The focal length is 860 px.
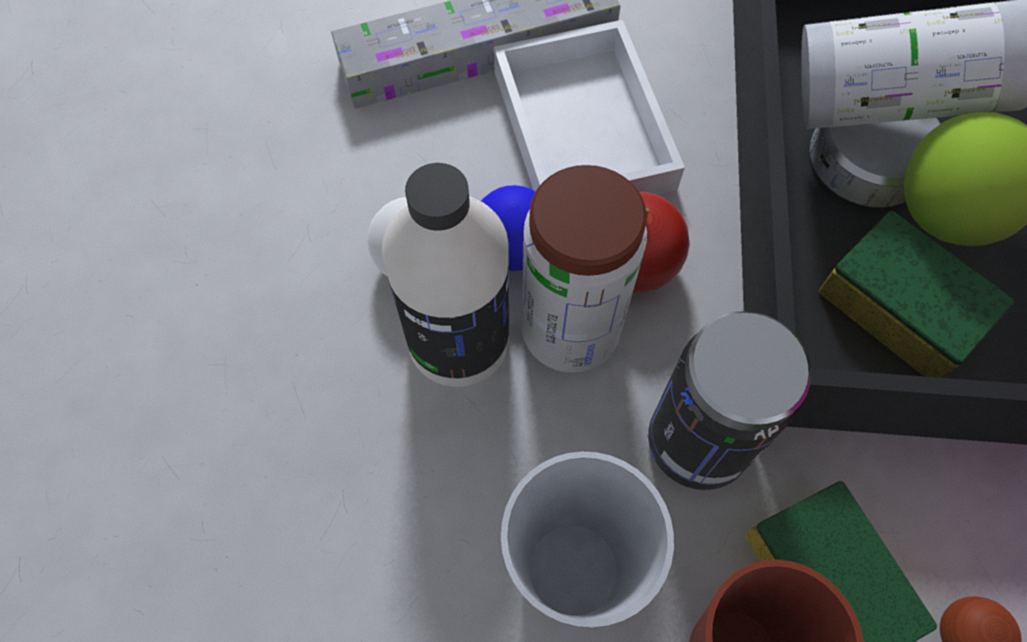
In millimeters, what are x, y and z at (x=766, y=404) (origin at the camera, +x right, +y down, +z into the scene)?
(121, 40, 411)

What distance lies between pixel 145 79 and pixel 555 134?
1.039ft

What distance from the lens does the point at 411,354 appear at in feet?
1.801

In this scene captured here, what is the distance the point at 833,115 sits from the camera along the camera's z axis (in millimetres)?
546

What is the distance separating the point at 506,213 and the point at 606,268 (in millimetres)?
130

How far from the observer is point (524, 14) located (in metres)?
0.638

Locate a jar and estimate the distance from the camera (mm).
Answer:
(728,399), 412 mm

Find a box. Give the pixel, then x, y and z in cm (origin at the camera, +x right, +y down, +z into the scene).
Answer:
(449, 42), at (-4.7, -20.4, 62.7)

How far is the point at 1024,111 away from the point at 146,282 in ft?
2.121

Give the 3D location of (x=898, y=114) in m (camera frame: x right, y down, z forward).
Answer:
(0.242, -0.130, 0.540)

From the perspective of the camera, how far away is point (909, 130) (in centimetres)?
59.1

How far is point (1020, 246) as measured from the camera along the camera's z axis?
0.593 m

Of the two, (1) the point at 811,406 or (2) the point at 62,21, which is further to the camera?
(2) the point at 62,21

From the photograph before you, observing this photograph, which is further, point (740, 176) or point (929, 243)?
point (740, 176)

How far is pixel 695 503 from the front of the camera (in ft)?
1.713

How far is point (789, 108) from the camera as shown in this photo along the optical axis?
642mm

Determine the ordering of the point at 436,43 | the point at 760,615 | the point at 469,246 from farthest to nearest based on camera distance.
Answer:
the point at 436,43 > the point at 760,615 > the point at 469,246

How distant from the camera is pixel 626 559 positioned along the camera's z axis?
481 millimetres

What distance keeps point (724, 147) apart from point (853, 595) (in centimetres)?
32.3
